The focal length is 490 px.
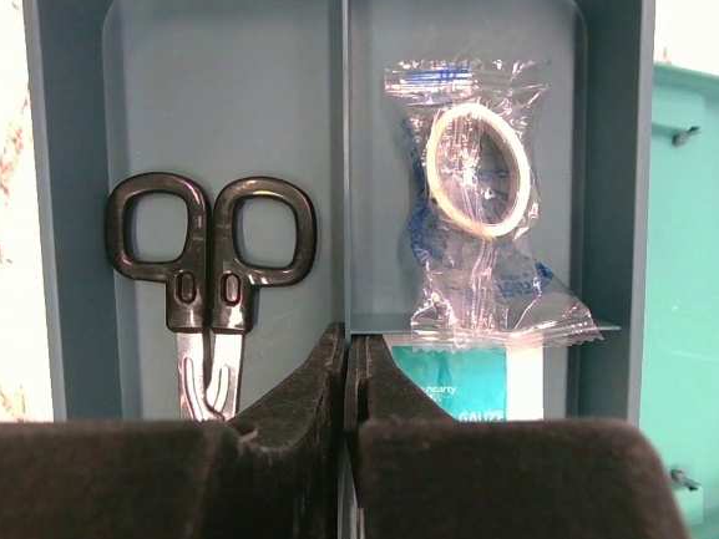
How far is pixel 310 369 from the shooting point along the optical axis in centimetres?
10.4

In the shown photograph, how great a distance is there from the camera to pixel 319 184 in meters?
0.15

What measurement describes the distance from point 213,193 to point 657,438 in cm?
22.8

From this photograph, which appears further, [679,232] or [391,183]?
[679,232]

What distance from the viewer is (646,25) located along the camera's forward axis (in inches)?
4.71

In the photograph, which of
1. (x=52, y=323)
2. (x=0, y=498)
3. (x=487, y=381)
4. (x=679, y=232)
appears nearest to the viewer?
(x=0, y=498)

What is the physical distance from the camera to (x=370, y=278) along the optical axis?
147mm

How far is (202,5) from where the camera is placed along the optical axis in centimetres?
14.3

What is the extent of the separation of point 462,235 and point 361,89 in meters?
0.05

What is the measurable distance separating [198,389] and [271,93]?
93 millimetres

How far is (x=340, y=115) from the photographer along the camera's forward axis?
0.15m

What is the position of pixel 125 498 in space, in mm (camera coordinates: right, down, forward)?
(-15, 15, 31)

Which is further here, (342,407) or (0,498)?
(342,407)

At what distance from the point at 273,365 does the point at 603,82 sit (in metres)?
0.13

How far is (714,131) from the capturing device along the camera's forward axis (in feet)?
0.77

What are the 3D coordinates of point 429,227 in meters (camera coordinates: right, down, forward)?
(0.021, -0.012, 0.144)

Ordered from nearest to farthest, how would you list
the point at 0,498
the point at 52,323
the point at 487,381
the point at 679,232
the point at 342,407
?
the point at 0,498
the point at 342,407
the point at 52,323
the point at 487,381
the point at 679,232

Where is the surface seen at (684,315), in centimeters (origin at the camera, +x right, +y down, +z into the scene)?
(15.9, 2.3, 23.3)

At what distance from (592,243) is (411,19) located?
85mm

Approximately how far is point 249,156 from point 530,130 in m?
0.08

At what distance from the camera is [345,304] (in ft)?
0.46

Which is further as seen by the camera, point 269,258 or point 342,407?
point 269,258

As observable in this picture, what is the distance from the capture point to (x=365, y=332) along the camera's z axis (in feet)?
0.43
